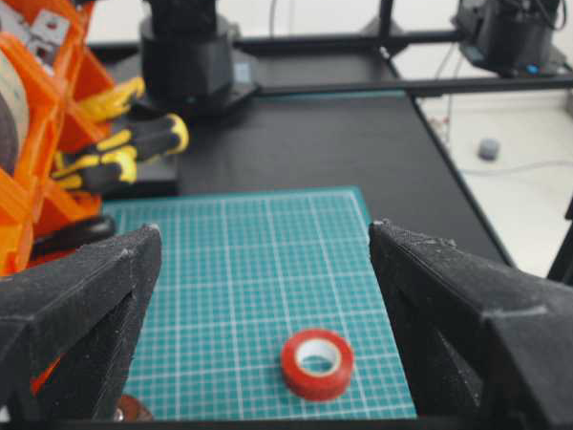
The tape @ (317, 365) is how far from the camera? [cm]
around 52.2 centimeters
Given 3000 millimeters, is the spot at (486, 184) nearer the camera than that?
yes
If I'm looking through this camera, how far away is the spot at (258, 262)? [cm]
around 62.1 centimeters
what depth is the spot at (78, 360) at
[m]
around 0.130 meters
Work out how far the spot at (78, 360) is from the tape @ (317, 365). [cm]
around 41.1 centimeters
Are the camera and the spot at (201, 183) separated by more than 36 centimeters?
yes
